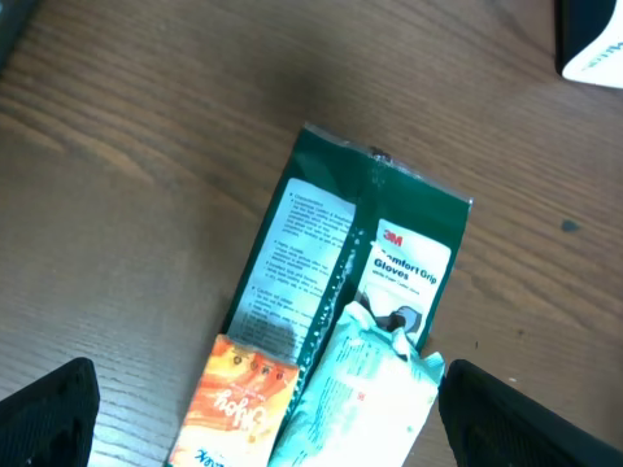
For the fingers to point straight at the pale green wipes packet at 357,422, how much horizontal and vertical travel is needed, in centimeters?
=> 5.4 to the right; 13.5 down
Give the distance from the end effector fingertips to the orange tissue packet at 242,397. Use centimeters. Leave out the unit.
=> 15.0
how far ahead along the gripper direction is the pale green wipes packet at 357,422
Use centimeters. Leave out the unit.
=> 10.2
